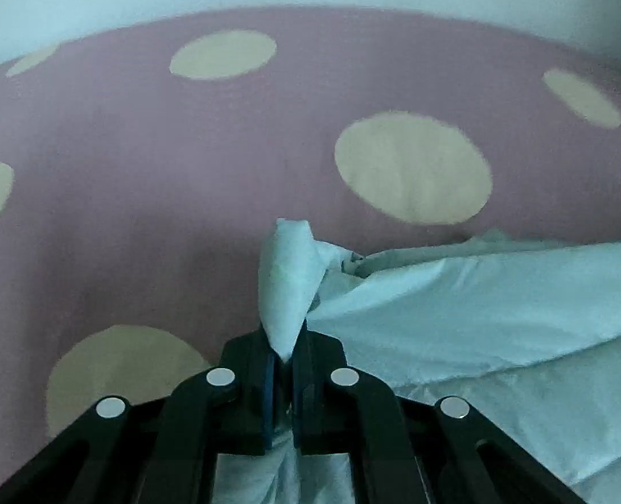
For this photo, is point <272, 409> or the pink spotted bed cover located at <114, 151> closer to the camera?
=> Point <272, 409>
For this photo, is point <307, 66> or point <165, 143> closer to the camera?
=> Point <165, 143>
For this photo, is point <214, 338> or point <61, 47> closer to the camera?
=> Point <214, 338>
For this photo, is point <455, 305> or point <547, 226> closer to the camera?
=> Point <455, 305>
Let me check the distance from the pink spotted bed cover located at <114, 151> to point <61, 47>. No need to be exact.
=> Approx. 34 cm
